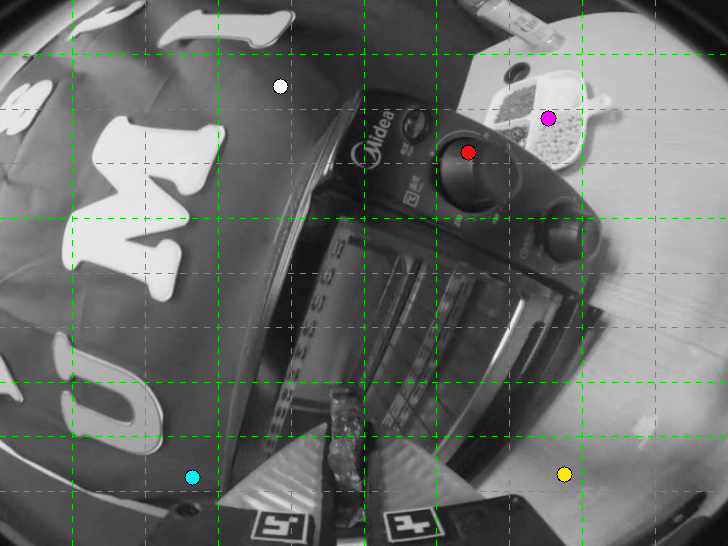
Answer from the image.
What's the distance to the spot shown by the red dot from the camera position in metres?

0.106 metres.

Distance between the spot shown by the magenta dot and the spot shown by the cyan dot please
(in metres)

0.915 metres.

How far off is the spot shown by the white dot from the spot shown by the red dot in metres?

0.546 metres.

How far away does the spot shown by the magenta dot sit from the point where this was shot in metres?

0.235 metres.

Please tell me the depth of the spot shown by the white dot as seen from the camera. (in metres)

0.475 metres.

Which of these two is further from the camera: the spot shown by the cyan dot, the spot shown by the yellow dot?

The spot shown by the cyan dot.

